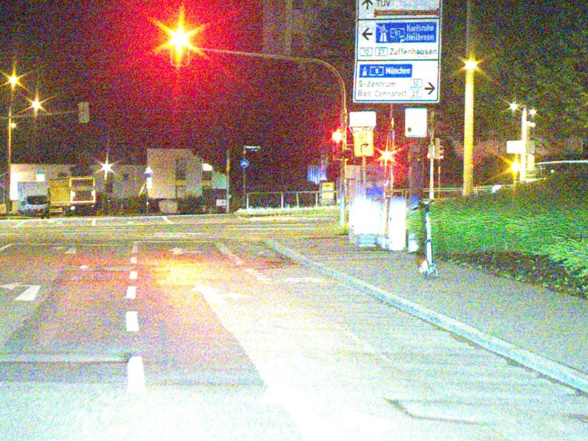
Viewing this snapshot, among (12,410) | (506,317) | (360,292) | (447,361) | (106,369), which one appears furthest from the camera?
(360,292)

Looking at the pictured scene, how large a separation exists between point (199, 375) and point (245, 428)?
342 centimetres

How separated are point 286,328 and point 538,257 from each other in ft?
40.5

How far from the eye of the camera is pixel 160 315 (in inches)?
873

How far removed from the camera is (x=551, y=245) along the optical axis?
32878mm

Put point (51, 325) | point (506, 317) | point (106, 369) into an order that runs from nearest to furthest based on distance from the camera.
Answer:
point (106, 369) → point (51, 325) → point (506, 317)

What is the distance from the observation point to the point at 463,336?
2037 cm

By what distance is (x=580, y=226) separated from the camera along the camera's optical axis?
105ft

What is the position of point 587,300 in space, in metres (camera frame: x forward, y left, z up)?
(24.62, -3.73, -1.00)

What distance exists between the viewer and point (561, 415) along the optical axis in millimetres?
13652

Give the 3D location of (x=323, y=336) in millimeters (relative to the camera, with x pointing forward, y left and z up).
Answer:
(19619, -297, -1163)

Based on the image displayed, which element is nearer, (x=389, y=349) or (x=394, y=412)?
(x=394, y=412)

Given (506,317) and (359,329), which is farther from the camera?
(506,317)

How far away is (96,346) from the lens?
18.0 meters

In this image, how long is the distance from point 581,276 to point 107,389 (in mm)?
14897

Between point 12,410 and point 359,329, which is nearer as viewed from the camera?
point 12,410

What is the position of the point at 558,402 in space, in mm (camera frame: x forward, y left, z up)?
(14508, -1977, -1349)

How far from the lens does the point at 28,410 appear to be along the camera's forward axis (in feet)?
41.9

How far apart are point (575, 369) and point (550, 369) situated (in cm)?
86

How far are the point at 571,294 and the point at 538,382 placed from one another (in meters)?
9.64

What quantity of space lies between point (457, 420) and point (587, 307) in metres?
10.8

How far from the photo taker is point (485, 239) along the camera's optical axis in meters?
37.2

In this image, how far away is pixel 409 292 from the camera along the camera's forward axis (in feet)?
87.4
